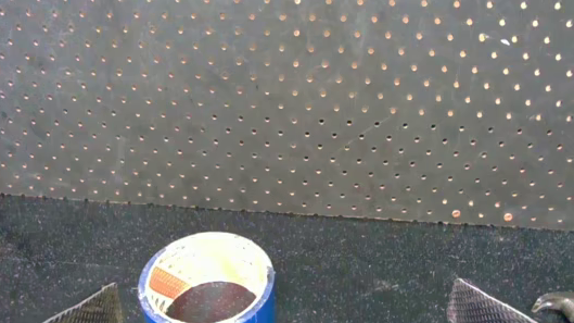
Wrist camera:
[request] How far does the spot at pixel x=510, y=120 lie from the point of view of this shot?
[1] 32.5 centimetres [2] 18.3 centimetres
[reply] 1
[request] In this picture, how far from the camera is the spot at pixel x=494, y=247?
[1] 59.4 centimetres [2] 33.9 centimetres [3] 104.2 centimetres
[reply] 2
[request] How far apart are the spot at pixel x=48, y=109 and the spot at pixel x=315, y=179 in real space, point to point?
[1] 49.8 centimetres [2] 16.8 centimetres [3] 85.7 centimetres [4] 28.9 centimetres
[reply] 4
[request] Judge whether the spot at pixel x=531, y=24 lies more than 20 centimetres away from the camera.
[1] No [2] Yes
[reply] 2
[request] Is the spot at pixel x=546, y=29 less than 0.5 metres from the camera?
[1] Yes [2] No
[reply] 1
